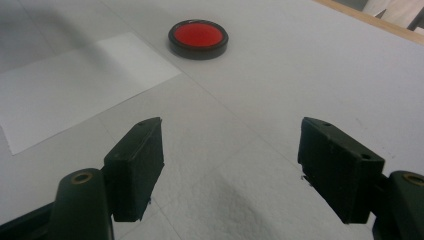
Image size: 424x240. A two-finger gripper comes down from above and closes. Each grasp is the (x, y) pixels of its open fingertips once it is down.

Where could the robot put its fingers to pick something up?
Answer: [[159, 40], [235, 43]]

